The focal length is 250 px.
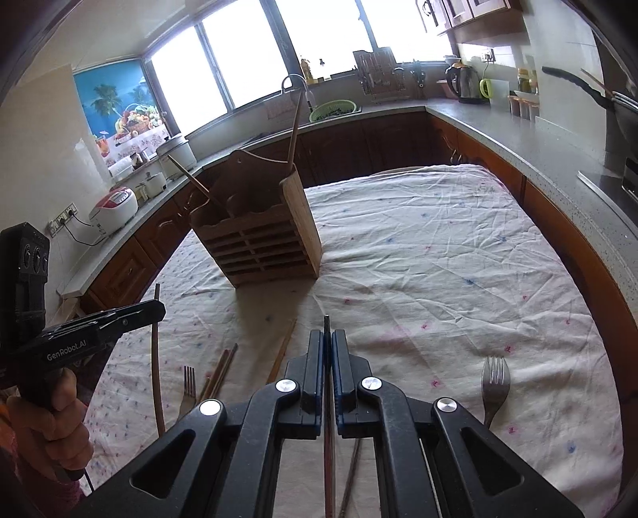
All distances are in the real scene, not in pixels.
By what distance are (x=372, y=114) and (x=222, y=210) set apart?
3.688ft

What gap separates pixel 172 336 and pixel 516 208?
24.01 inches

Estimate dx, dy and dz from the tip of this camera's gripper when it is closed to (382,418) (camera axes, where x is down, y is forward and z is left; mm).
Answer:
(6, -67, -16)

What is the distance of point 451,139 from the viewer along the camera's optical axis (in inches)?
30.37

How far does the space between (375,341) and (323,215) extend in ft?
0.936

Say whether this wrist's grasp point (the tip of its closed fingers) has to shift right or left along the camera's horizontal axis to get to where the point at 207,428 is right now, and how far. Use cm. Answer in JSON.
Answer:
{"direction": "left", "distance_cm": 3.5}

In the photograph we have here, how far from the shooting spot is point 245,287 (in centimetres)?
36.7

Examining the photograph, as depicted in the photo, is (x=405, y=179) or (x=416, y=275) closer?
(x=416, y=275)

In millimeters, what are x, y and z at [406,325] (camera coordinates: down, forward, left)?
(54, 242, -86)

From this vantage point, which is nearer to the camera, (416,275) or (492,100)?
(416,275)

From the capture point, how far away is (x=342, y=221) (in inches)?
16.59

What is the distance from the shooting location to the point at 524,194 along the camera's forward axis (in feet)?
1.222

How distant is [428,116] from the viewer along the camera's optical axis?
0.996 meters

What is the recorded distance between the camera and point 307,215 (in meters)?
0.322

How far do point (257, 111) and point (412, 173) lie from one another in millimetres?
1713

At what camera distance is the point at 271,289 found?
0.345 m

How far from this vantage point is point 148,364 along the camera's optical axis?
30.1 cm

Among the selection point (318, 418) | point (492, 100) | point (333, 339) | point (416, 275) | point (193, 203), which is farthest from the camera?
point (193, 203)

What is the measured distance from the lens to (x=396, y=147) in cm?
118.3

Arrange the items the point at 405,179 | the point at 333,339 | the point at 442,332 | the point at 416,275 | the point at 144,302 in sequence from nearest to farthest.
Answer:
the point at 333,339
the point at 144,302
the point at 442,332
the point at 416,275
the point at 405,179

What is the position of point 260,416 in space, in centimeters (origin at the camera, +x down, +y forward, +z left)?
(4.3, 6.2, 1.9)

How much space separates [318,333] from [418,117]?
1.341m

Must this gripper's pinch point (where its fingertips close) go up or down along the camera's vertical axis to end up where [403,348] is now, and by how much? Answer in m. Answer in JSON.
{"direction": "down", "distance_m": 0.036}

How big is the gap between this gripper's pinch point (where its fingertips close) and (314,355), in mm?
31

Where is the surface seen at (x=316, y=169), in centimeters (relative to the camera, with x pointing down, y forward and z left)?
(-61.7, 136.6, 4.5)

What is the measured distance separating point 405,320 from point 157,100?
2808mm

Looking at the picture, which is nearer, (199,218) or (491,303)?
(491,303)
